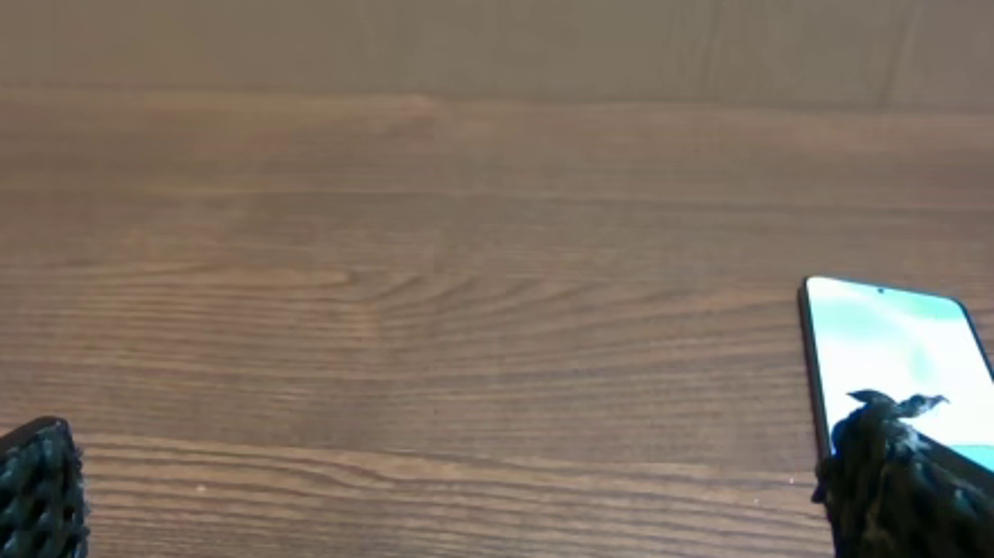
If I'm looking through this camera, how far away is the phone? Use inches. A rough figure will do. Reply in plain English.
Maybe 14 inches.
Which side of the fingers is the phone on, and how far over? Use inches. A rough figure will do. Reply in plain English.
Best guess: 9 inches right.
